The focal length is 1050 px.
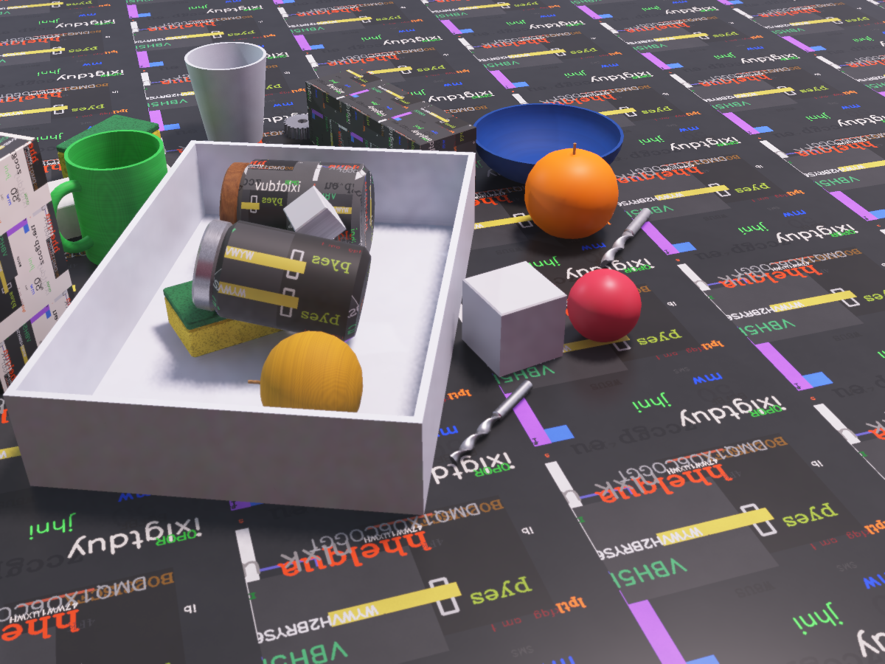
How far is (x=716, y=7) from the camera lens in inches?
59.64

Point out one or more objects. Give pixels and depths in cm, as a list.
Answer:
- bowl (542,136): 111.3 cm

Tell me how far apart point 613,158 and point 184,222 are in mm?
410

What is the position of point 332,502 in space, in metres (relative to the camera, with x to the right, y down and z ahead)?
(-0.070, 0.108, 0.668)

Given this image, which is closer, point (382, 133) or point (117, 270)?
point (117, 270)

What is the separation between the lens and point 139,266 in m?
0.84

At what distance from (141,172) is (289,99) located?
38.8cm

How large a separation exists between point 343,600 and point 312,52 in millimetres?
924

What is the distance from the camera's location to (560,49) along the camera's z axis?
4.510 feet

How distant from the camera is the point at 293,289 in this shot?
29.35 inches

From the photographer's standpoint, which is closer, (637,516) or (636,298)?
(637,516)

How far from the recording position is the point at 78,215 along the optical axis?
909 millimetres

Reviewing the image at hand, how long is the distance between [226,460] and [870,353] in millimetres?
492

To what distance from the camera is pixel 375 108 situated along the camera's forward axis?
1036 millimetres

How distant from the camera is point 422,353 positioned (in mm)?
806

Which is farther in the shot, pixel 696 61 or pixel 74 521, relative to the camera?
pixel 696 61

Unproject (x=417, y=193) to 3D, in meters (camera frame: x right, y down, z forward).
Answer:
(-0.023, -0.126, 0.959)

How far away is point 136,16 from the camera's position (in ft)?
4.90
